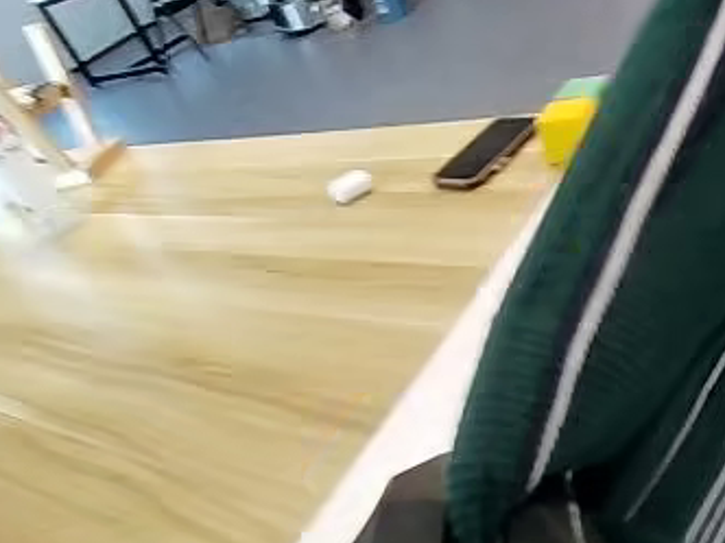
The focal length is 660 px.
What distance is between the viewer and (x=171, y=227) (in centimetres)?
91.8

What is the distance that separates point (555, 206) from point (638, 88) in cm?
1.4

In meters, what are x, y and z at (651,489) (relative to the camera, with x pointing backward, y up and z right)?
(-0.086, -0.030, 0.041)

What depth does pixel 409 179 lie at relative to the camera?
765mm

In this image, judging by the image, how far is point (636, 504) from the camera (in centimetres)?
8.4

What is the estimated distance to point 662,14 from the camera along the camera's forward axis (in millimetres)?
72

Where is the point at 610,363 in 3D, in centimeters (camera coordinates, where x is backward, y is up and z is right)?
(-7.2, -1.0, 2.8)

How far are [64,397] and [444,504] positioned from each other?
672 millimetres

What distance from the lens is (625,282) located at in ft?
0.232

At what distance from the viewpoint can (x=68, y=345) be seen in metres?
0.756

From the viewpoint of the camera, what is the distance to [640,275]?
0.236 ft

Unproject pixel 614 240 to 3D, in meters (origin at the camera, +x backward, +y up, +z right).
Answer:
(-0.069, 0.003, 0.027)

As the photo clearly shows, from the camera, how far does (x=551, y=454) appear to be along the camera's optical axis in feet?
0.231

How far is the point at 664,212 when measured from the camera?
72mm
